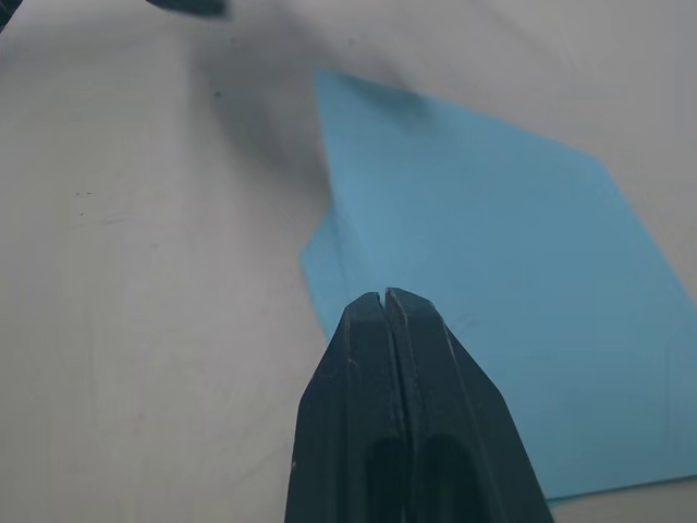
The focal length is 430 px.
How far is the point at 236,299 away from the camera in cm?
13.3

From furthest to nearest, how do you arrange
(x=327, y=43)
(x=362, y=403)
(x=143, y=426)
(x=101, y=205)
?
1. (x=327, y=43)
2. (x=101, y=205)
3. (x=143, y=426)
4. (x=362, y=403)

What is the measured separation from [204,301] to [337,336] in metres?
0.07

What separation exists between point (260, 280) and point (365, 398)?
81 mm

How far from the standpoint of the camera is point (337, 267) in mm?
129

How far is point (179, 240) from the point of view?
0.15 m

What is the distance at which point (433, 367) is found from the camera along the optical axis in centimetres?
6.6

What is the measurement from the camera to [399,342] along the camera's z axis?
0.07 meters

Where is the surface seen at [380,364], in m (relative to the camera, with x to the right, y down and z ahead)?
(0.005, 0.016, 0.066)

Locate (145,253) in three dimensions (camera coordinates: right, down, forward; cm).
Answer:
(-6.9, -0.2, 14.5)

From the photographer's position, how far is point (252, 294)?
133 millimetres

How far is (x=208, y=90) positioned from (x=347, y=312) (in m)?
0.16

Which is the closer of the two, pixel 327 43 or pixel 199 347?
pixel 199 347

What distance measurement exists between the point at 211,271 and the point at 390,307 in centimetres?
8.0

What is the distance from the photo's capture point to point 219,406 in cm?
11.7

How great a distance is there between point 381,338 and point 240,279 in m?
0.08

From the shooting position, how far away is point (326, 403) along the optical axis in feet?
0.20

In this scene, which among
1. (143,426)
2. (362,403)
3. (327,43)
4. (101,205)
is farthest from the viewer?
(327,43)

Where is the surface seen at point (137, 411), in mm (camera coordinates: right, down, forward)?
(-59, 42, 117)

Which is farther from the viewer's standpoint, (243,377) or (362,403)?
(243,377)

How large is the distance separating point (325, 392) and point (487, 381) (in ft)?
0.08

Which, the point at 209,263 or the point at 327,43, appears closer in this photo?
the point at 209,263

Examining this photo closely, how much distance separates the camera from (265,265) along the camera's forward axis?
0.14 meters
